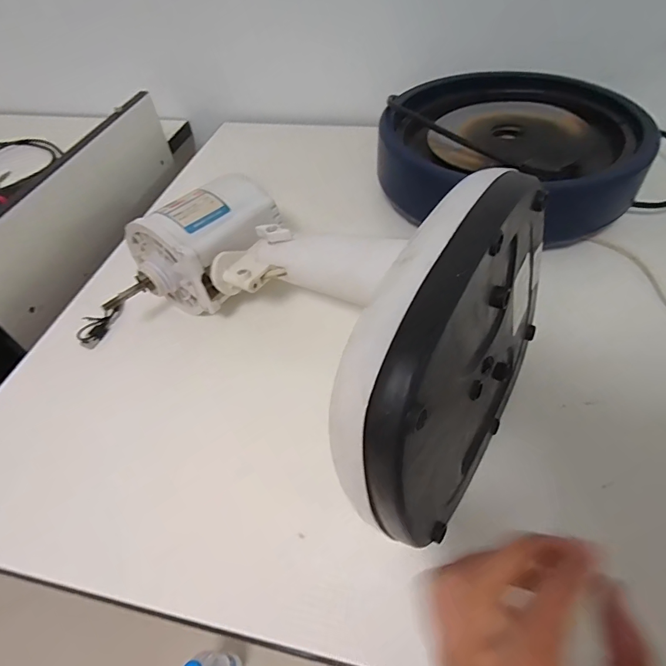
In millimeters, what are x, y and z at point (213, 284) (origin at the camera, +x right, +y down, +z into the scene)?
(-109, -44, 385)

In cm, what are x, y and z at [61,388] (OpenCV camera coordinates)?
(-25.7, 5.3, 39.9)

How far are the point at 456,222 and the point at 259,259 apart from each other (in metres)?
0.219

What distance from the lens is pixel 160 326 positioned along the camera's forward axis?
0.440m

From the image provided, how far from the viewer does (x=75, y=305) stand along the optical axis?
0.462 m

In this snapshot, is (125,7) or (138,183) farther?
(125,7)

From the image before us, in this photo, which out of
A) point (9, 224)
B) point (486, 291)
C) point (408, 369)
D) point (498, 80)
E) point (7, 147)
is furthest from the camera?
point (7, 147)

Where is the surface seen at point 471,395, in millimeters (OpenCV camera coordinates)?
(82, 37, 249)

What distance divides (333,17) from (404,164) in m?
0.530

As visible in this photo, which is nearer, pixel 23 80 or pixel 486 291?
pixel 486 291

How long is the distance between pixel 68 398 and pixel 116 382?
0.043m

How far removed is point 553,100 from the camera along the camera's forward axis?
1.835 feet

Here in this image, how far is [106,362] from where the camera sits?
420mm

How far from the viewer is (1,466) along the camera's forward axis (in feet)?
1.157

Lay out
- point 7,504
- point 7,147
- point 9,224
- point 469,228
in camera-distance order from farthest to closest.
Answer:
point 7,147 → point 9,224 → point 7,504 → point 469,228

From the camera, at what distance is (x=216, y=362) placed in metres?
0.438

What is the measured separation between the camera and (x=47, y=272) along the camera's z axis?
518 mm

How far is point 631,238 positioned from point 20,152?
3.004 feet

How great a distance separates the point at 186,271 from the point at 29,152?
0.547 m

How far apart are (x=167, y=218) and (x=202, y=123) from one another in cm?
53.1

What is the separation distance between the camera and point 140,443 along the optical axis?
400 mm

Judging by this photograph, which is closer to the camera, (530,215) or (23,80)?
(530,215)

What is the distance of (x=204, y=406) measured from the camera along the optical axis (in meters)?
0.428
